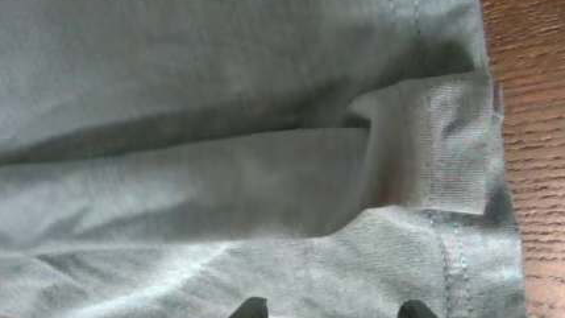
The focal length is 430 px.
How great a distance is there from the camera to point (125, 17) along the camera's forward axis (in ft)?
0.423

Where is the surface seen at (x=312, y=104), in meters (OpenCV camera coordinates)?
(0.009, -0.015, 0.120)

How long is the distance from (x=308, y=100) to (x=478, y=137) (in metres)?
0.046

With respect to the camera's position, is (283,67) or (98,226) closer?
(283,67)

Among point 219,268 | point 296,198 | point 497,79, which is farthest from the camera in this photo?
point 219,268

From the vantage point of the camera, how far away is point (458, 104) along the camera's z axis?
99 millimetres

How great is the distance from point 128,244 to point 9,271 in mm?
59

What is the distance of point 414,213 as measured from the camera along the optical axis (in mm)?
118

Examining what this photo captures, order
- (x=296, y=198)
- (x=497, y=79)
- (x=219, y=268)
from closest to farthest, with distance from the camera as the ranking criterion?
(x=497, y=79)
(x=296, y=198)
(x=219, y=268)

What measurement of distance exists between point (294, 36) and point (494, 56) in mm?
52

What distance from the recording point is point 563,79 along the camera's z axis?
0.100 meters

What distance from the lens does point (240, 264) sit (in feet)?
0.477

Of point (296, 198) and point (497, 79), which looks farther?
point (296, 198)

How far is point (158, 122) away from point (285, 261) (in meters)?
0.059

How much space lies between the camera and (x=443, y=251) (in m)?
0.119

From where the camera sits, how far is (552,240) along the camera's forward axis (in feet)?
0.379

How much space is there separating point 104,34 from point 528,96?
121 mm

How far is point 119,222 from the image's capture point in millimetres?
150

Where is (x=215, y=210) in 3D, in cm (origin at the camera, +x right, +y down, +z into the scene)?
(-2.1, 1.6, 13.7)

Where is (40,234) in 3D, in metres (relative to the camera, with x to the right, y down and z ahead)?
(-0.086, 0.027, 0.162)

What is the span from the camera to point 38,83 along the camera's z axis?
14.5 centimetres

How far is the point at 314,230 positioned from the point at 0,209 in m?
0.115

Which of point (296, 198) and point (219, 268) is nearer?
point (296, 198)
